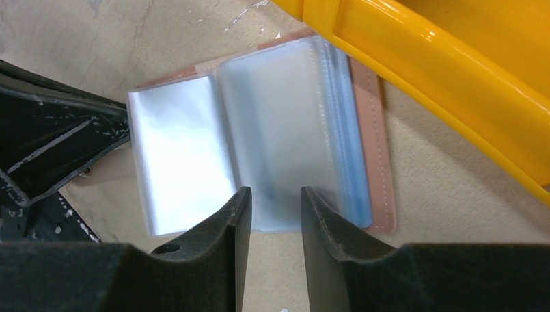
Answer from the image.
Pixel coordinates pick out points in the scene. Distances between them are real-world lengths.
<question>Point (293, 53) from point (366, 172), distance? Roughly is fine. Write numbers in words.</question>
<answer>Seventy millimetres.</answer>
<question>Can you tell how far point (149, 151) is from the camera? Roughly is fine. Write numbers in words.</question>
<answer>One hundred eighty-six millimetres.</answer>
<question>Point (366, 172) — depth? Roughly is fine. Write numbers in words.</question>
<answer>One hundred forty-eight millimetres.</answer>
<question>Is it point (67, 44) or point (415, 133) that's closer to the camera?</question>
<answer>Point (415, 133).</answer>
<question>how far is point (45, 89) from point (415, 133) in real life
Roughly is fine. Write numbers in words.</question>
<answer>One hundred ninety-one millimetres.</answer>
